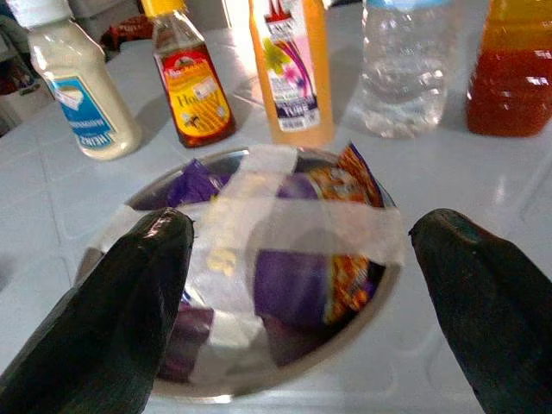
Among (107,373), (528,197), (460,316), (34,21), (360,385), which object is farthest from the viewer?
(34,21)

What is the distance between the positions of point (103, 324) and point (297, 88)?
0.213 metres

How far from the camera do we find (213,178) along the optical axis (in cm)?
20.9

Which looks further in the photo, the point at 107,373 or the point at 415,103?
the point at 415,103

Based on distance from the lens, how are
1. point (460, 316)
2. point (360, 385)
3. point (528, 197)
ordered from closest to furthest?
point (460, 316) → point (360, 385) → point (528, 197)

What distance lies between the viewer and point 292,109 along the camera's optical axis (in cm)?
25.2

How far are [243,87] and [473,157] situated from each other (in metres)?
0.269

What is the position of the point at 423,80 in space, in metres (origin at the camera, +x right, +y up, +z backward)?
(0.104, 0.084, -0.244)

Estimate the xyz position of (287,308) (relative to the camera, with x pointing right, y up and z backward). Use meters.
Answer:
(0.005, -0.042, -0.138)

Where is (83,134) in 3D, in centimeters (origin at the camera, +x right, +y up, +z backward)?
(-17.3, 6.0, -31.8)

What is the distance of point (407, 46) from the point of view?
0.771ft

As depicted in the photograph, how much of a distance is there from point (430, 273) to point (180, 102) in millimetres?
249

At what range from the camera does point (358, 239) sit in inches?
5.88

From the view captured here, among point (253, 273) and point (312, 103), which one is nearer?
point (253, 273)

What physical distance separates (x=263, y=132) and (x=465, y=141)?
0.164 metres

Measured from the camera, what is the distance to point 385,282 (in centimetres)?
13.4

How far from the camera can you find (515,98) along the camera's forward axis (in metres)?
0.233

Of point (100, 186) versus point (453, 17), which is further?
point (100, 186)

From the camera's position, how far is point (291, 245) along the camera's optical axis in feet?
0.500

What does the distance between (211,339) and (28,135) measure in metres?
0.439

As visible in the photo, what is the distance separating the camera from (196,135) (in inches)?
11.97

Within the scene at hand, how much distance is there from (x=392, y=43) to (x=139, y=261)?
9.32 inches

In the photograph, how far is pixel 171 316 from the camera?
83 mm
